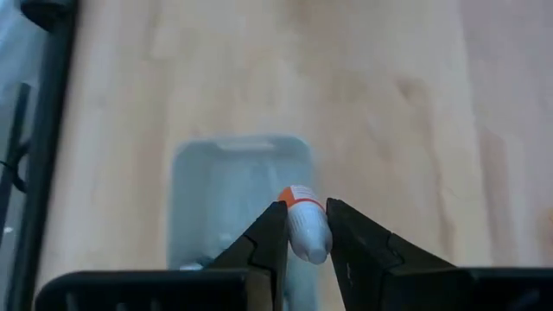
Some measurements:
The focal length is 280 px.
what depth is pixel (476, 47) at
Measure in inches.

Roughly 13in

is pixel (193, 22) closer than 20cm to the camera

No

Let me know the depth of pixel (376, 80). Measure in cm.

Roughly 34cm

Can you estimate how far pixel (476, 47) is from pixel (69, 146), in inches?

Roughly 21in

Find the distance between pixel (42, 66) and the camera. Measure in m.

Roughly 0.41m

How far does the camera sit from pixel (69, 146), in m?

Roughly 0.38m

